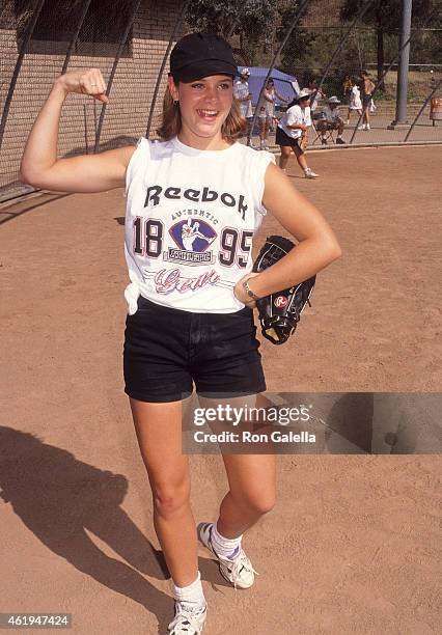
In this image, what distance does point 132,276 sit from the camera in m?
2.64

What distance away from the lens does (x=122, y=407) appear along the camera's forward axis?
495cm

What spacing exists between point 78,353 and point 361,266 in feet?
12.6

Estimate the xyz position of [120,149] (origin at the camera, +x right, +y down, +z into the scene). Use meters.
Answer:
(-0.36, -0.60, 2.65)

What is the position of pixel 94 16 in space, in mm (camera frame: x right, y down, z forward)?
(-2685, -6420, 15711)

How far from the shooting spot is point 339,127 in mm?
21641

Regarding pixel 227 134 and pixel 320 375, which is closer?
pixel 227 134

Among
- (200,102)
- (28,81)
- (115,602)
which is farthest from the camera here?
(28,81)

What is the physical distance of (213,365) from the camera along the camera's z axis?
2625 mm

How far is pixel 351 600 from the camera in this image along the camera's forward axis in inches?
123

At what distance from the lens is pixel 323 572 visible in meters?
3.32

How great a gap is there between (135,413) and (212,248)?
0.66 meters

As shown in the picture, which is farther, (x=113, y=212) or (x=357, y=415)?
(x=113, y=212)

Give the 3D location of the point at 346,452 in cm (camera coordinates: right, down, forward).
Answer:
(75, 81, 440)

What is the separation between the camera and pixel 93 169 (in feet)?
8.55

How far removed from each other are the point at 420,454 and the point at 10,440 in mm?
2479

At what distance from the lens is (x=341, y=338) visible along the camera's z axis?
6184mm

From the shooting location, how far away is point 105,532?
3617 millimetres

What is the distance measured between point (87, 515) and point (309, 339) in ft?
9.62

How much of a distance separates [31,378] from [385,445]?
256cm

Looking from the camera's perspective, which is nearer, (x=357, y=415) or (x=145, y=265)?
(x=145, y=265)

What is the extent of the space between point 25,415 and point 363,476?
2.19 m

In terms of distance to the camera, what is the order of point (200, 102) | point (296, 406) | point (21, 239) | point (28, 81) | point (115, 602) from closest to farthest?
1. point (200, 102)
2. point (115, 602)
3. point (296, 406)
4. point (21, 239)
5. point (28, 81)
